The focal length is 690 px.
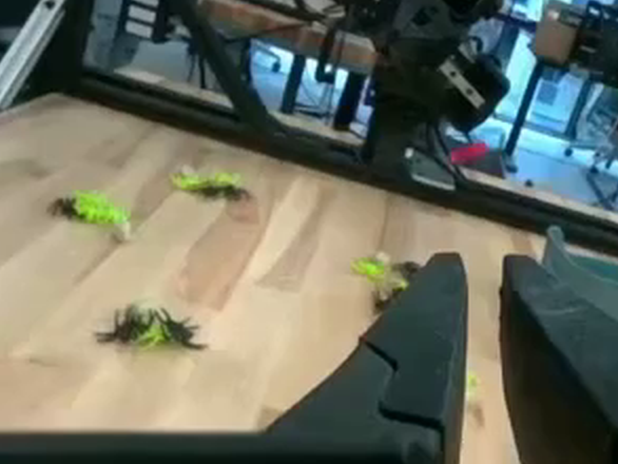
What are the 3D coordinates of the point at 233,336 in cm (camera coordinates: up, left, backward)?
(-6.0, 4.2, -41.7)

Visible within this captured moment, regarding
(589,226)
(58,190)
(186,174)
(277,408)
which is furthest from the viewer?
(589,226)

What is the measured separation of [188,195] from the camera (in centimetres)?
57.4

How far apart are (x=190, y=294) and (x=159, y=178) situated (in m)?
0.174

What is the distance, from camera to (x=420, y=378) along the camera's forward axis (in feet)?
0.222

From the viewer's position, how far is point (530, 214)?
715 mm

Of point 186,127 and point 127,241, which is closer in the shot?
point 127,241

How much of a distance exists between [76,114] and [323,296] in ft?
1.097

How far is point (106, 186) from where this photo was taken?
0.550 m

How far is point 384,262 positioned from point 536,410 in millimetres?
461

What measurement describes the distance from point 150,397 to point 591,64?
3.697 m

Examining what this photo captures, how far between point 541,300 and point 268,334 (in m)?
0.350

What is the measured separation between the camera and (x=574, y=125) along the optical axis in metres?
3.834

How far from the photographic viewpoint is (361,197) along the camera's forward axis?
659 millimetres

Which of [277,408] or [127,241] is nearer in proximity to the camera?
[277,408]

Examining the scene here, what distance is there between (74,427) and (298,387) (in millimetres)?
112

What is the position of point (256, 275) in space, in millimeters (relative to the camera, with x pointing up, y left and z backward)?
(-28, 33, -484)

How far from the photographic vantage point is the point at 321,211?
1.989ft

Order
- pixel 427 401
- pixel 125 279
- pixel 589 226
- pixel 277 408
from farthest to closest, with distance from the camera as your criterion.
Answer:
pixel 589 226 > pixel 125 279 > pixel 277 408 > pixel 427 401

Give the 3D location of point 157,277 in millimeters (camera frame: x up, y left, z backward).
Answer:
(-27, 92, -455)

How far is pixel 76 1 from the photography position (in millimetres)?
735

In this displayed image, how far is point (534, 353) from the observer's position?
0.268 ft

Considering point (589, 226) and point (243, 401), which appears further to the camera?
point (589, 226)
